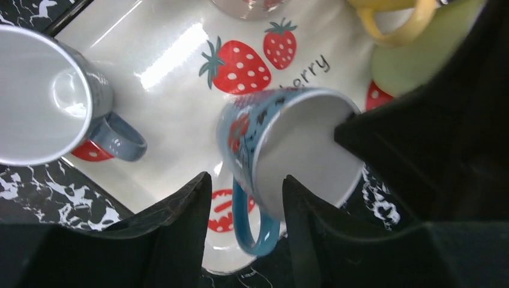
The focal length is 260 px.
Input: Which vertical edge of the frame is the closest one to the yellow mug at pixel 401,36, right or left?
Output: right
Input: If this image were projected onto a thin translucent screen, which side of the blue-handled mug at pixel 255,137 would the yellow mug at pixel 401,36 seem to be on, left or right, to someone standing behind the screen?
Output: left
